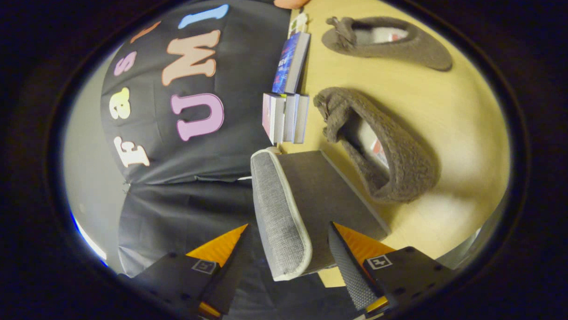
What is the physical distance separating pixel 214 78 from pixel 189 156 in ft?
1.944

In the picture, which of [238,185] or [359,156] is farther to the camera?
[238,185]

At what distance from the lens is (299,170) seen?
27.7cm

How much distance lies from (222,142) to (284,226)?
2.863 feet

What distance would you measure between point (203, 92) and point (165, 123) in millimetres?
328

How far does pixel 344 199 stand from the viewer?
0.218 m

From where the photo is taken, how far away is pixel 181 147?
0.832 metres

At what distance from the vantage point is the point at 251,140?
37.39 inches

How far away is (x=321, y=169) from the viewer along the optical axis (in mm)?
285

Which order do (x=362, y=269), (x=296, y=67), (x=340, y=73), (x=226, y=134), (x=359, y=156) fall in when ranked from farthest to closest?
1. (x=226, y=134)
2. (x=296, y=67)
3. (x=340, y=73)
4. (x=359, y=156)
5. (x=362, y=269)

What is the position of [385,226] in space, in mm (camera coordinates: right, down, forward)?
(153, 112, 171)

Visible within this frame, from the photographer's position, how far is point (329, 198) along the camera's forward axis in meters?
0.219

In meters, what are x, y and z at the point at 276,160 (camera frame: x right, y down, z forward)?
(-0.011, 0.001, 0.236)

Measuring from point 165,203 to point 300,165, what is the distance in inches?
38.11

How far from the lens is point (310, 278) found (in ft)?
1.519

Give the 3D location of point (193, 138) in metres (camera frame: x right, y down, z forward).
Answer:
(-0.564, -0.159, 0.830)

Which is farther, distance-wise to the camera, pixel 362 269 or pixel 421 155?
pixel 421 155

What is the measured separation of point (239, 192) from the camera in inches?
36.43

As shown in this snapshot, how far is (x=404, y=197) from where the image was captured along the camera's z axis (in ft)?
0.294

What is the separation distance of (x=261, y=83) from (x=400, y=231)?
902 mm

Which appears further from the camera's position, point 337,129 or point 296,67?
point 296,67

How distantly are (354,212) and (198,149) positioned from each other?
967mm

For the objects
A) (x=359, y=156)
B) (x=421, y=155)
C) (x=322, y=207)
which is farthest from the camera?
(x=322, y=207)
